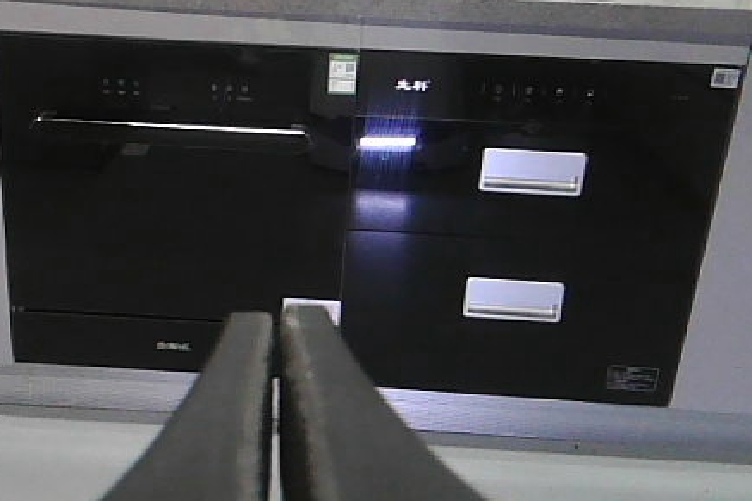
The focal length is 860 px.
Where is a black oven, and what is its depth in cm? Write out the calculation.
Position in the image: (174, 171)
Endpoints: (3, 197), (344, 212)
Size in the image = √((344 - 3)² + (212 - 197)²) = 341 px
True size ≈ 56.9 cm
Depth = focal length · true size / size in the image = 860 · 56.9 / 341 = 143.5 cm
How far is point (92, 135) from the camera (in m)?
1.39
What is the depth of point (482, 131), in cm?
136.6
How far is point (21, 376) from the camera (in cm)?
158.1
